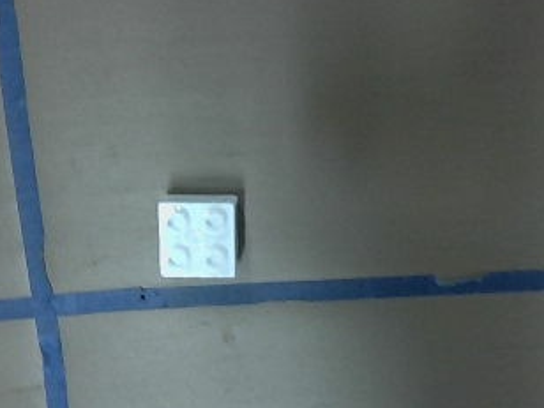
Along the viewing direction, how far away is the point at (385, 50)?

about 348mm

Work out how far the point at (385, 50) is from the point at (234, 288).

about 125mm

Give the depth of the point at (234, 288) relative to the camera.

about 371mm

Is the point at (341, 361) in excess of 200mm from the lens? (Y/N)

Y

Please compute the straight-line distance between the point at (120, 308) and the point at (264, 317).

about 65mm

